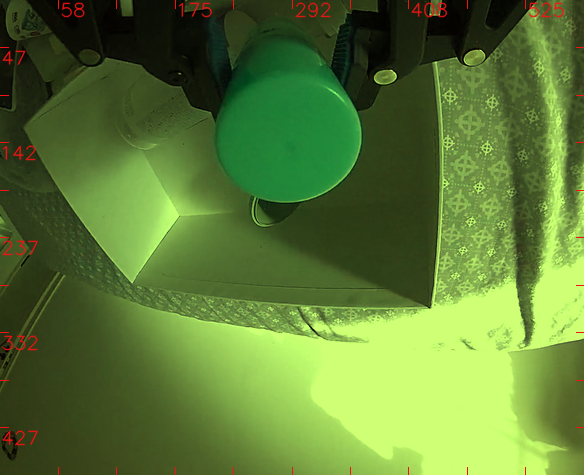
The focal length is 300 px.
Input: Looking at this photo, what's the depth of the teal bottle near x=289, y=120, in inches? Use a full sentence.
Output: From where the picture was taken, the teal bottle near x=289, y=120 is about 3.0 inches away.
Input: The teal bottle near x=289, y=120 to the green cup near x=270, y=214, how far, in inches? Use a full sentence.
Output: The 3D distance between the teal bottle near x=289, y=120 and the green cup near x=270, y=214 comes to 6.9 inches.
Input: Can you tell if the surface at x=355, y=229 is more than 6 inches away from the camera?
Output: Yes.
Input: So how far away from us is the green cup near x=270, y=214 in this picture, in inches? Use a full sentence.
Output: The camera depth at the green cup near x=270, y=214 is 9.9 inches.
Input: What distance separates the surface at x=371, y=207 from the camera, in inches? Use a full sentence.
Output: The distance from the camera to the surface at x=371, y=207 is 9.7 inches.
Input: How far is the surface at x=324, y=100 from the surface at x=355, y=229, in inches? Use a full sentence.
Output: The estimated distance from the surface at x=355, y=229 to the surface at x=324, y=100 is 6.6 inches.
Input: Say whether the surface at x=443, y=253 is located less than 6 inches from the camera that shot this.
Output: No.
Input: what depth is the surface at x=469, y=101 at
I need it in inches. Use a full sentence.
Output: The surface at x=469, y=101 has a depth from the camera of 6.3 inches.
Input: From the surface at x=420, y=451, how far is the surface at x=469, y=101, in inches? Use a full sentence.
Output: From the surface at x=420, y=451 to the surface at x=469, y=101 it is 35.0 inches.
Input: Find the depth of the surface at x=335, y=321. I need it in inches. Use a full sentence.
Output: The camera's distance to the surface at x=335, y=321 comes out to 15.7 inches.
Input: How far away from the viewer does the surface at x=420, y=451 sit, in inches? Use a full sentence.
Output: The estimated depth of the surface at x=420, y=451 from the camera is 25.3 inches.
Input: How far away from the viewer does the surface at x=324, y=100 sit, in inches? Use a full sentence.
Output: The distance from the camera to the surface at x=324, y=100 is 2.9 inches.
